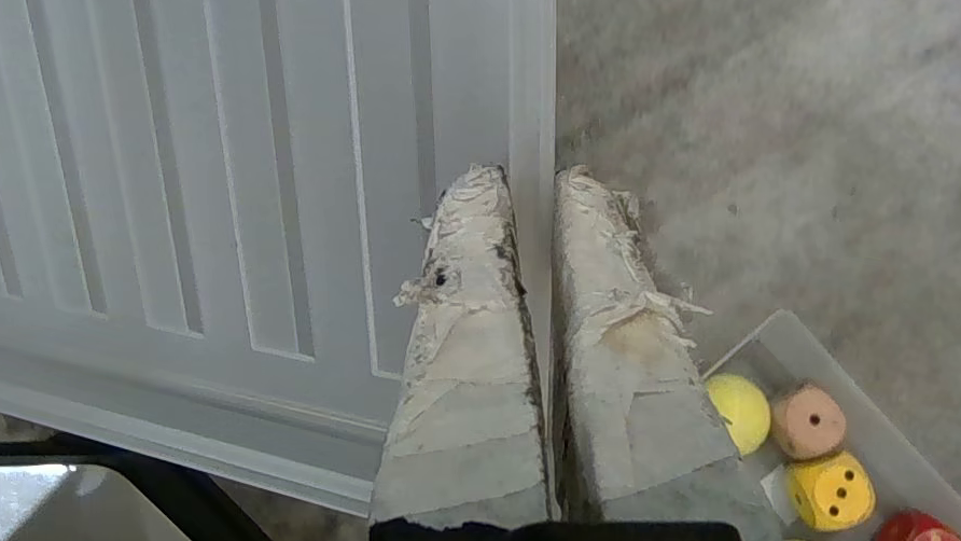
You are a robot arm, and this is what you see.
<question>Does the yellow die at column 831, row 490 measure less than 3 inches from side to side? Write 1 for yes and 0 for no.</question>
<answer>1</answer>
<question>Taking depth into account, what's the distance between the yellow die at column 831, row 490 and the beige die at column 808, row 420 (inches)?</question>
<answer>2.1</answer>
